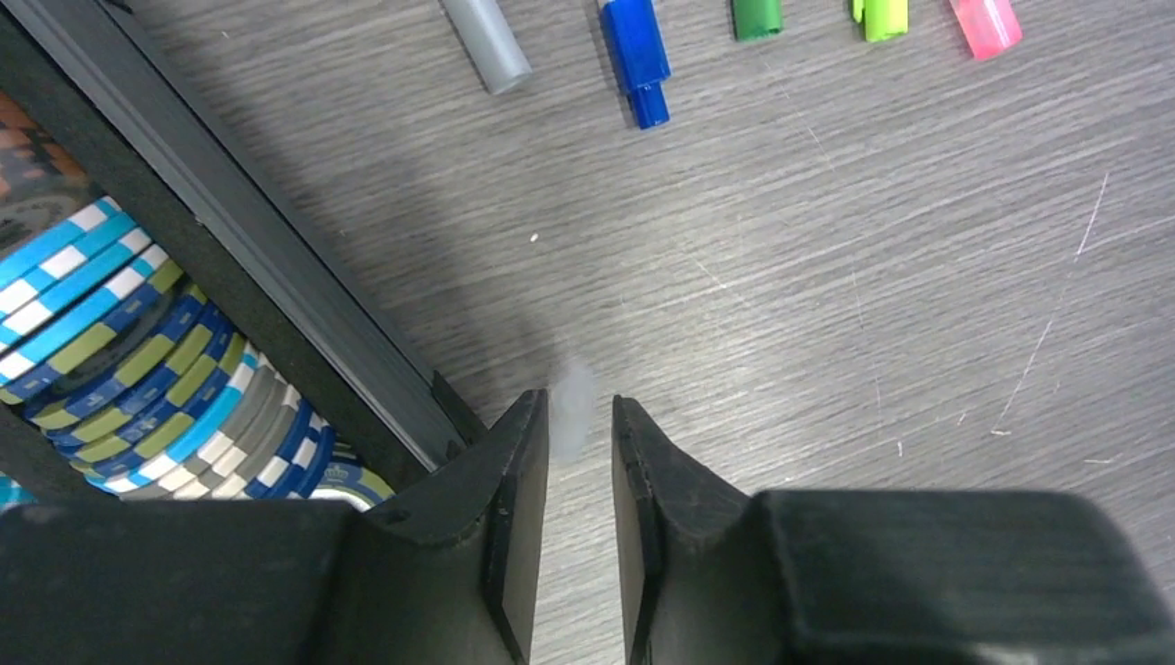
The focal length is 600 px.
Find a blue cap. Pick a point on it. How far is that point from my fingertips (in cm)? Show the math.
Where the fingertips would meet: at (577, 408), depth ≈ 14.9 cm
Blue cap: at (642, 35), depth ≈ 15.4 cm
Ahead = object depth − fingertip depth = 15.4 − 14.9 = 0.5 cm
Right of the fingertips ≈ 1.7 cm
Down from the fingertips ≈ -9.5 cm
Straight-line distance = √(ahead² + right² + down²) = √(0.5² + 1.7² + (-9.5)²) = 9.7 cm
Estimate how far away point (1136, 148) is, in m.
0.198
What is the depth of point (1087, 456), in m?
0.224
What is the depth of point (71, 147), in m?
0.103
